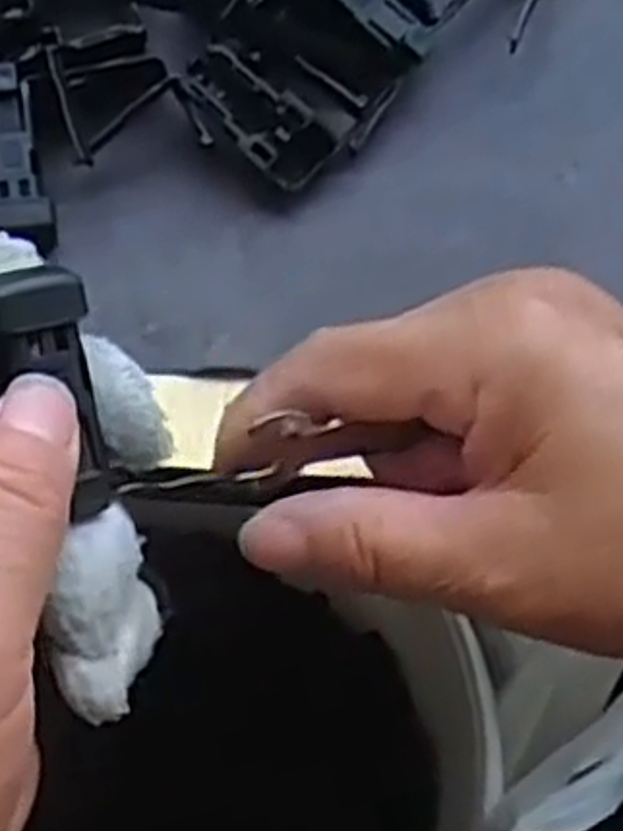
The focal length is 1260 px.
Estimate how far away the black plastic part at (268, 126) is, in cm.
35.1
